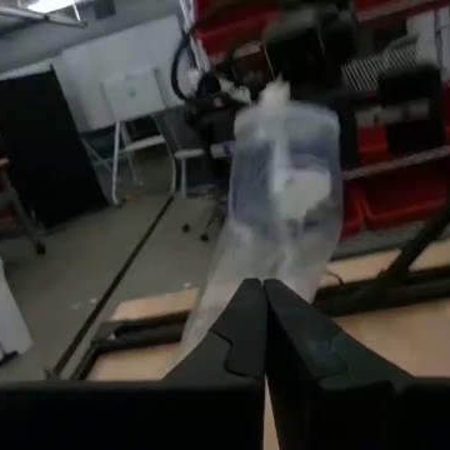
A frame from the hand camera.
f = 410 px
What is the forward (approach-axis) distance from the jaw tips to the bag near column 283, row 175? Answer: The bag near column 283, row 175 is 76 millimetres ahead.
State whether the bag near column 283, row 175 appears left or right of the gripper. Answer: Right, judging by the image.
